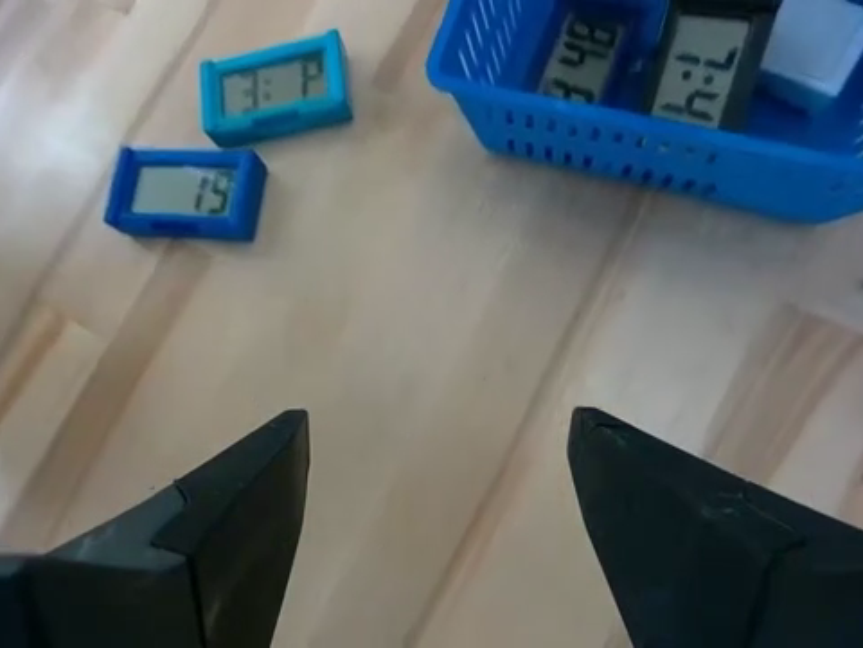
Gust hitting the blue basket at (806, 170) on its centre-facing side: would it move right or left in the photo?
right
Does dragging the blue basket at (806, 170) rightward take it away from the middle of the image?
yes
